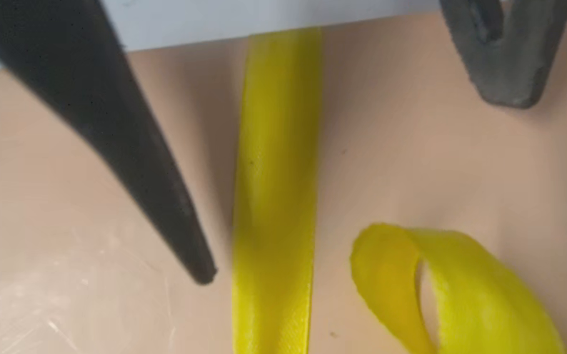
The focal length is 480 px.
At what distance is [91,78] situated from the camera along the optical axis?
0.196 feet

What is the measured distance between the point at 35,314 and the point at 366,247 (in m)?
0.075

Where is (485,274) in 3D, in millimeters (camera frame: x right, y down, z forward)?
(38, 18, 102)

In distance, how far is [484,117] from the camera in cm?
12.3

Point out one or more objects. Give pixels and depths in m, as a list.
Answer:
- yellow ribbon (273, 221): 0.109 m

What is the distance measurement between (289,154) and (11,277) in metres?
0.070

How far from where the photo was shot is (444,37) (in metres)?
0.130

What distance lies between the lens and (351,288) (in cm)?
10.6

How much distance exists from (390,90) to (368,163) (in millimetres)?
19

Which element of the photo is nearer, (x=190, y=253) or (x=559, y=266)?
(x=190, y=253)

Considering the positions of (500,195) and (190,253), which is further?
(500,195)

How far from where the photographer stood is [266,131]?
0.116 metres

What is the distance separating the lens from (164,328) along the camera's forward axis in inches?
3.96

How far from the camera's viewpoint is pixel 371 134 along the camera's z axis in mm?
119

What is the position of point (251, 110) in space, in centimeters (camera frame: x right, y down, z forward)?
(-0.8, -1.5, 11.8)

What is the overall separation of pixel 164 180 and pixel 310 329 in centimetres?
4.6

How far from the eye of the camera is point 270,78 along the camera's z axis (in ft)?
0.401
